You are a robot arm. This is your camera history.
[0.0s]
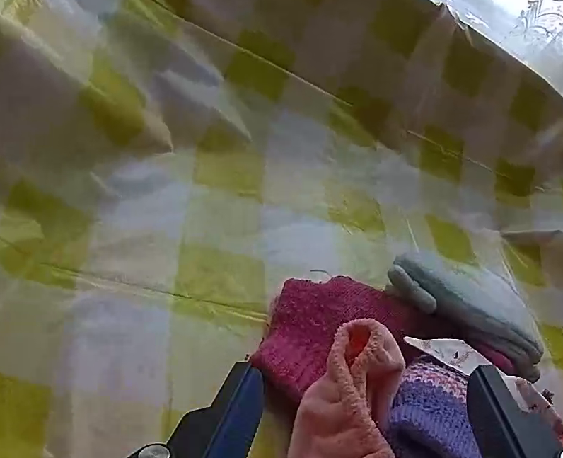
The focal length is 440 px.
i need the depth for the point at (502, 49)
0.454 meters
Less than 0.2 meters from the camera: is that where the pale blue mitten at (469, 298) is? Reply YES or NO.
NO
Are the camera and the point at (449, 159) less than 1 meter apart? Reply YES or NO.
YES
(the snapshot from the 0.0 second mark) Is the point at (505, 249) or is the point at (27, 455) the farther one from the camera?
the point at (505, 249)
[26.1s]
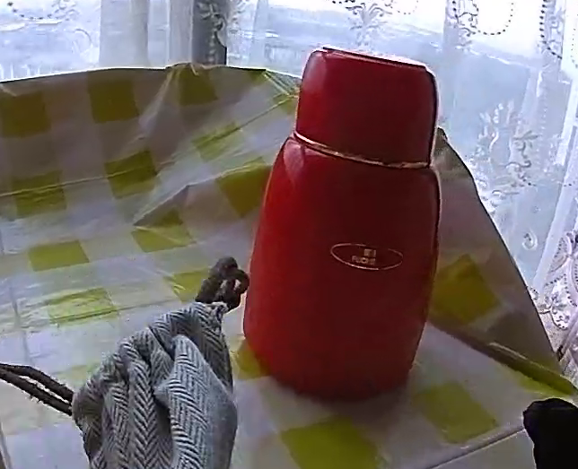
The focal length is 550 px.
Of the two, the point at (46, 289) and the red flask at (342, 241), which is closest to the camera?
the red flask at (342, 241)
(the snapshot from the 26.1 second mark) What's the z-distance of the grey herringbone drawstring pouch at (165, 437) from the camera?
0.120 meters
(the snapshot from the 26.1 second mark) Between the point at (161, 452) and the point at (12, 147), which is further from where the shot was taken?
the point at (12, 147)
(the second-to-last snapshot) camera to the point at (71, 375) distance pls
0.184 meters
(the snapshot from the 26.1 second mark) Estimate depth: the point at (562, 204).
1.215 meters
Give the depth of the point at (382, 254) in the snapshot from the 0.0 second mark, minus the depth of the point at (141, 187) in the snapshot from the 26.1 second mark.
-0.300 meters
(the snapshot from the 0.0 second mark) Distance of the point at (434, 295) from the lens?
0.261 meters
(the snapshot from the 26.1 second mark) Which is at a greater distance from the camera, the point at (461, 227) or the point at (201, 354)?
the point at (461, 227)
